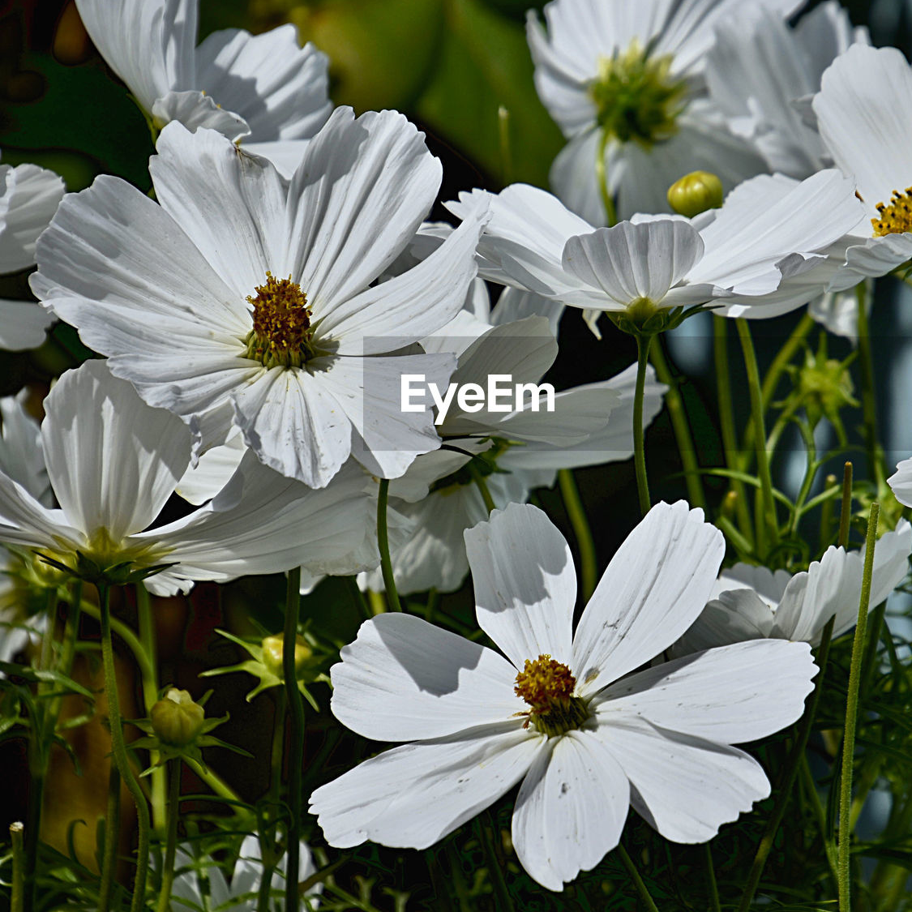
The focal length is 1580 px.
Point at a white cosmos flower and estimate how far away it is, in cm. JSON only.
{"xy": [559, 701], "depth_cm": 23.1}
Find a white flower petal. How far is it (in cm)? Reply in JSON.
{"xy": [422, 788], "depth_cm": 22.2}
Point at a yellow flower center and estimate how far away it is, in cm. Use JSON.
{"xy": [279, 325], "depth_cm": 23.5}
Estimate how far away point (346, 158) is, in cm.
24.1
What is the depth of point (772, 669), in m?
0.223
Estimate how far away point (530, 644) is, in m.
0.242
